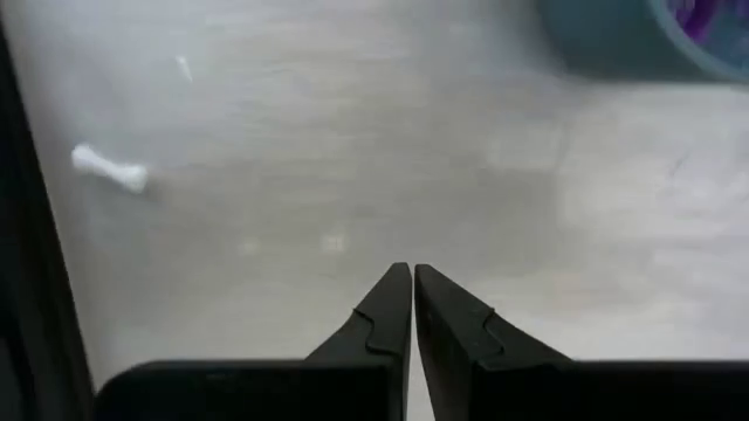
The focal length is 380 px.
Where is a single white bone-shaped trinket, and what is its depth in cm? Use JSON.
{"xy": [111, 170], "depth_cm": 13.8}
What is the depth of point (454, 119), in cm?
13.1
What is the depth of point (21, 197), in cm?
13.2
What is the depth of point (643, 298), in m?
0.141
